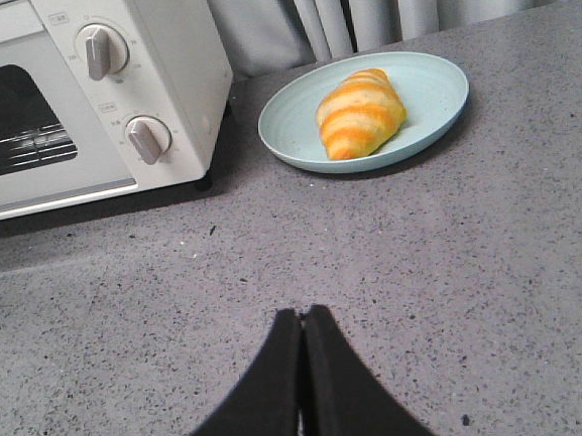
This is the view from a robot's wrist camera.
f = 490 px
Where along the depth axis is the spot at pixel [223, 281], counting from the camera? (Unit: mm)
366 mm
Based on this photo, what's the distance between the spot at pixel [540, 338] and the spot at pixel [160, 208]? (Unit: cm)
33.2 cm
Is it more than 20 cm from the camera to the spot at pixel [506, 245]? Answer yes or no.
yes
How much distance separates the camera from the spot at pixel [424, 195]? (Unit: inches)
14.8 in
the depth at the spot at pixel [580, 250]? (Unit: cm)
29.9 cm
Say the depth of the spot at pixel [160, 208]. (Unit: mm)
463 mm
